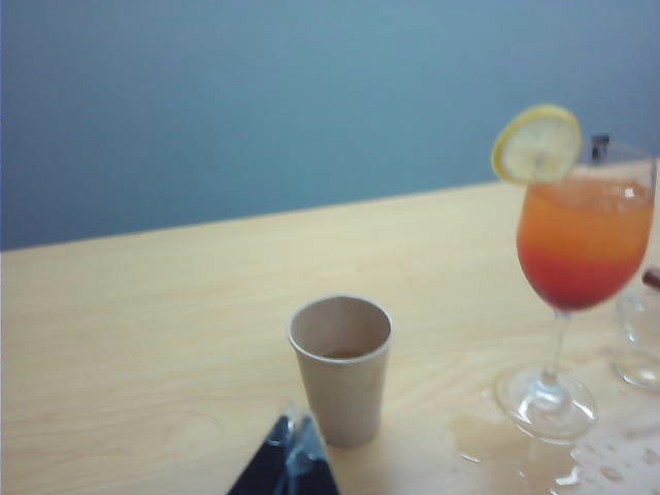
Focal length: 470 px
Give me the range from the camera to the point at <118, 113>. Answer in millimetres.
The camera is 892 mm from the point at <118, 113>.
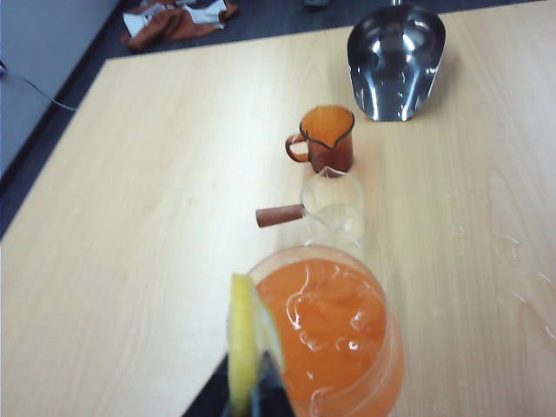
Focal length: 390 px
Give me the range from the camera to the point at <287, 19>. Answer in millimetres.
The camera is 2104 mm from the point at <287, 19>.
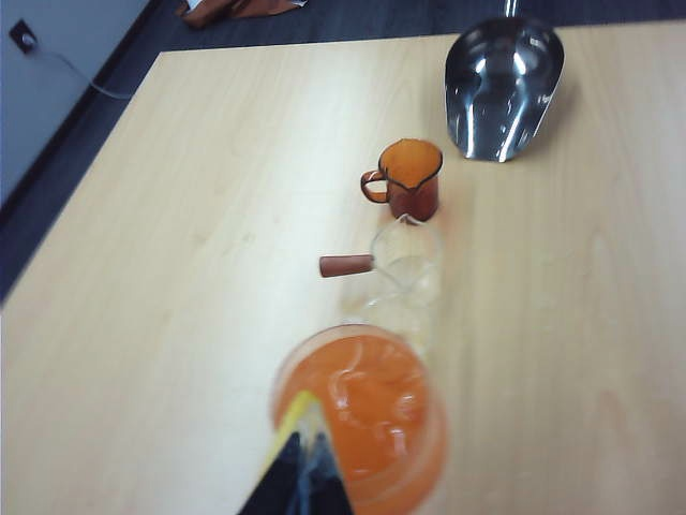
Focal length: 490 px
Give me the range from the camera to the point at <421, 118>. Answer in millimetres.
The camera is 568 mm from the point at <421, 118>.
